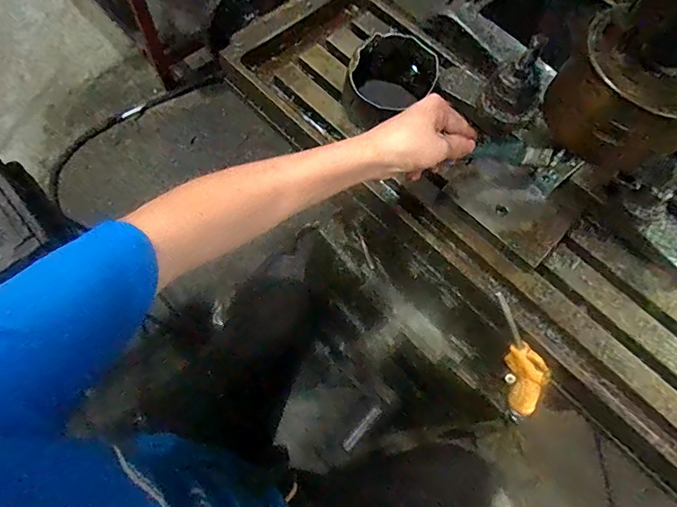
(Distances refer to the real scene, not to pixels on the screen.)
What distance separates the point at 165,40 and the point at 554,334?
5.305ft

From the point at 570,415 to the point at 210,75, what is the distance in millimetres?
1672

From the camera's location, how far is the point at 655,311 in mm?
479

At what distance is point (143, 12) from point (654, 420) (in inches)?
70.91

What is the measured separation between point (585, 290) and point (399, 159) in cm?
26.5

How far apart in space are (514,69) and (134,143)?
1527 millimetres

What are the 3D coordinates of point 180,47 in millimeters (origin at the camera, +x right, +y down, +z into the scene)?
(-596, -773, 1581)

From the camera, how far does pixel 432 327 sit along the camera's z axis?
619mm

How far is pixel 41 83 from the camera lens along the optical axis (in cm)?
165.2

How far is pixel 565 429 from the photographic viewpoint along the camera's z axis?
1223mm

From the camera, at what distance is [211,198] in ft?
1.116

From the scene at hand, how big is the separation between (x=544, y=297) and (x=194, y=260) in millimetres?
361

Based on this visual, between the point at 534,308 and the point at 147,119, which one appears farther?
the point at 147,119

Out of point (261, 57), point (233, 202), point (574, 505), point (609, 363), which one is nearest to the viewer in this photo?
point (233, 202)

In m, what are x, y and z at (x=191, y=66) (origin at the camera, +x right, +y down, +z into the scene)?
(-0.562, -0.713, 1.607)

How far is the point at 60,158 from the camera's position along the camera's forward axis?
1.489 m

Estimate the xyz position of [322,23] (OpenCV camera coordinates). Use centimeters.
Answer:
(-2.5, -34.0, 63.4)

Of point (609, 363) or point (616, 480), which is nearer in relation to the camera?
point (609, 363)

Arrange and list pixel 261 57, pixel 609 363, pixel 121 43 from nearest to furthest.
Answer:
pixel 609 363, pixel 261 57, pixel 121 43

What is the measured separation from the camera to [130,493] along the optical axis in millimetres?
263

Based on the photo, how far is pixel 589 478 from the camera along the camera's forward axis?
121.4cm

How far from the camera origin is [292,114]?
533 millimetres

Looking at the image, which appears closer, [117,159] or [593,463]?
[593,463]
